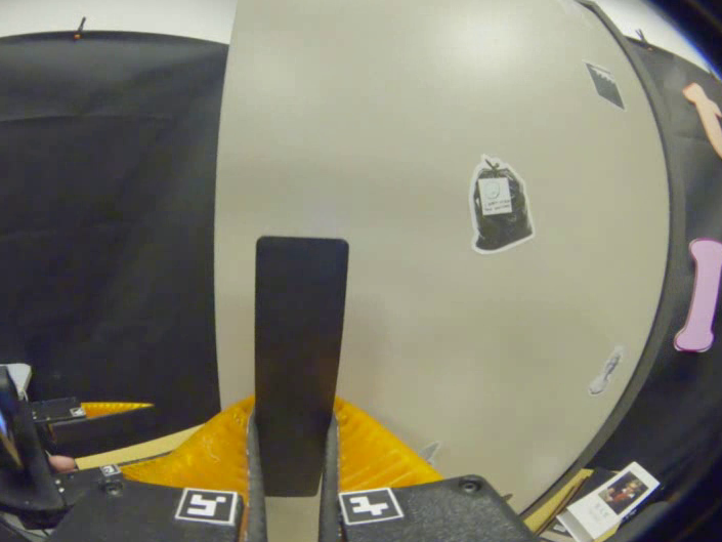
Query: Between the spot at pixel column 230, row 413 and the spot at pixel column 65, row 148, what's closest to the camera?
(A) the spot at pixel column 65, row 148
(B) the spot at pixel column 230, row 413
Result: (B) the spot at pixel column 230, row 413
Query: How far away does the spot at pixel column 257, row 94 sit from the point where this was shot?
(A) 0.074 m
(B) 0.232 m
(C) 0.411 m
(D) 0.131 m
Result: (D) 0.131 m
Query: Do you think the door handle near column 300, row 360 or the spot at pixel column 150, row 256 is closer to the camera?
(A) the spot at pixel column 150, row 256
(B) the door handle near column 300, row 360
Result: (B) the door handle near column 300, row 360
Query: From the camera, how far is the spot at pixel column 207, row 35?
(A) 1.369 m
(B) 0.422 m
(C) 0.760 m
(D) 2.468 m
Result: (C) 0.760 m
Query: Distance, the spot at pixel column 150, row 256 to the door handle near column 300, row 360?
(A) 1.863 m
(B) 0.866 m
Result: (B) 0.866 m
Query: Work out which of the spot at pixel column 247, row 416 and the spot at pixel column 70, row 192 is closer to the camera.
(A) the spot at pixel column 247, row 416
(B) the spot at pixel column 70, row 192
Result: (A) the spot at pixel column 247, row 416
